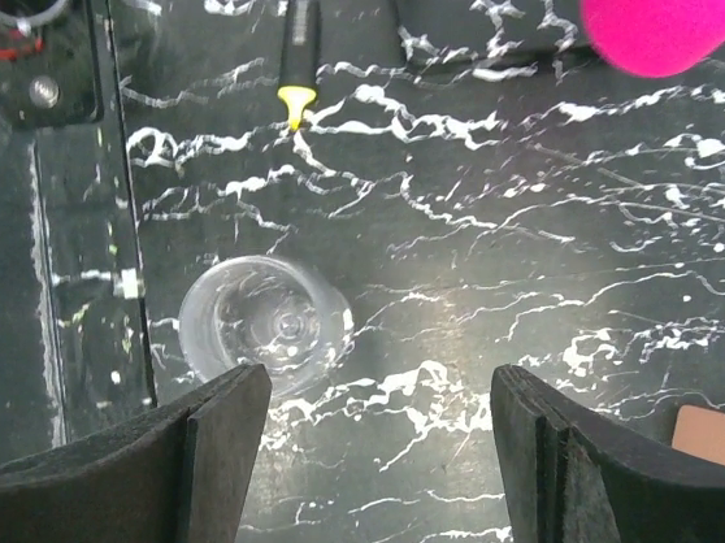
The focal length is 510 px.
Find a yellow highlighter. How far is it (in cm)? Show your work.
Pixel: (302, 38)
Opposite edges: (281, 64), (317, 66)
Size in pixels = sqrt((317 - 281)**2 + (66 - 64)**2) = 36 px
True size ~ 2.6 cm
Distance from the camera = focal length * true size / size in pixels = 510 * 2.6 / 36 = 36.8 cm
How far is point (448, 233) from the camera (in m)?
0.388
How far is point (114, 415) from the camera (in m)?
0.373
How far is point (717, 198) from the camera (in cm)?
40.1
